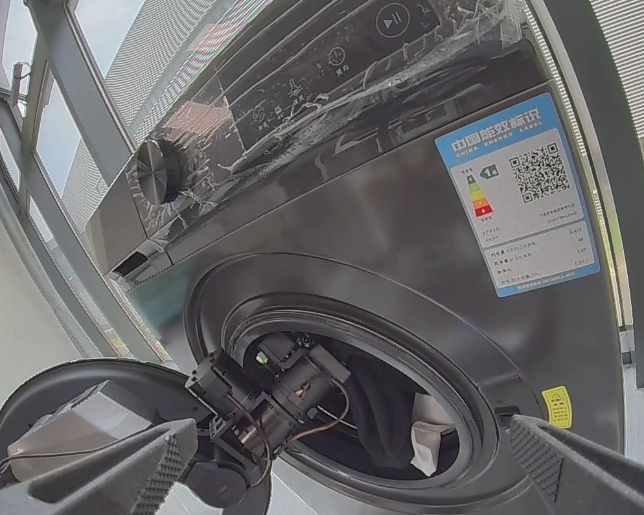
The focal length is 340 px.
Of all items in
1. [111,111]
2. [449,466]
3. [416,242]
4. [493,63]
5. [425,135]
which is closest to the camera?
[493,63]

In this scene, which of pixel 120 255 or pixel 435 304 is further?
pixel 120 255

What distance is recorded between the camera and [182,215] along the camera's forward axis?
30.0 cm

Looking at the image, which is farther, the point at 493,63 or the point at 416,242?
the point at 416,242

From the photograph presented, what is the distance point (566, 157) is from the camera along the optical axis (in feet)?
0.469

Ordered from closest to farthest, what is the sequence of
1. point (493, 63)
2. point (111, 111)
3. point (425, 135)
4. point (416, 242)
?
point (493, 63), point (425, 135), point (416, 242), point (111, 111)

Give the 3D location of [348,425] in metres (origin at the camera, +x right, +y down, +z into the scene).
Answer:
(0.039, 0.269, 0.507)

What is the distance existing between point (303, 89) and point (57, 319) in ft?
14.056

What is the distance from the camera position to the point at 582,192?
0.147m

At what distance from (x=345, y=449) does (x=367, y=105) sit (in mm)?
484

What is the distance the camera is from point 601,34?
0.325 metres

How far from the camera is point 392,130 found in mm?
179

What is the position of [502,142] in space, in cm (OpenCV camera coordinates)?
(9.3, -6.0, 15.6)

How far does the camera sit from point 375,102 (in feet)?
0.561

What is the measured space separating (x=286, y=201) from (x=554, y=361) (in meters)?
0.226

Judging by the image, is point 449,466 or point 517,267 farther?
point 449,466

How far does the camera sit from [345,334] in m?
0.293

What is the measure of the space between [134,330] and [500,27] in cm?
290.7

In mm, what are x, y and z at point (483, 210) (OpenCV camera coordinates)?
(92, -27, 179)

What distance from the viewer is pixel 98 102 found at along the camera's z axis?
3.983ft

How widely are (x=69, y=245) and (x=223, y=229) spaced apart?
2.683 metres

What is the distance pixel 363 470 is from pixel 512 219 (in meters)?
0.430

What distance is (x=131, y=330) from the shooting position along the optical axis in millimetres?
2471
